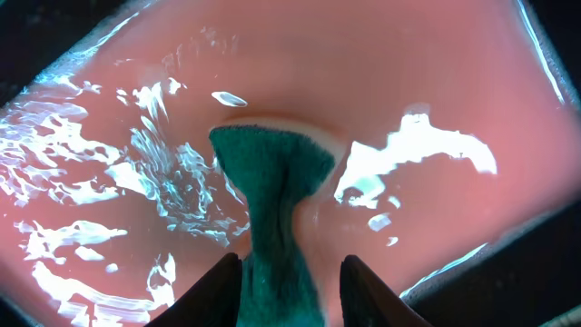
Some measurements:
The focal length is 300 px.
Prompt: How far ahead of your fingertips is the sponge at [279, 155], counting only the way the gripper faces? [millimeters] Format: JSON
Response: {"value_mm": 34}

